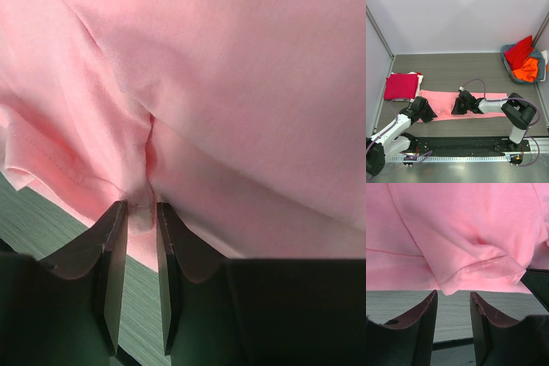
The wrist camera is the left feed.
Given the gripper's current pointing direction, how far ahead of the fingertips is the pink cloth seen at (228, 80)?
8 mm
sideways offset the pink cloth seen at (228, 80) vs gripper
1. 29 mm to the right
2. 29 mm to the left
1. 29 mm to the right
